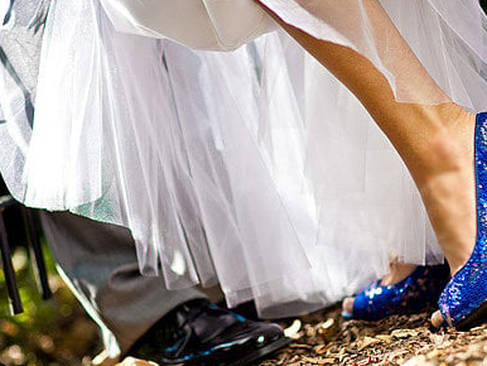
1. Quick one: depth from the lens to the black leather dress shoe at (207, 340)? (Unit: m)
1.4
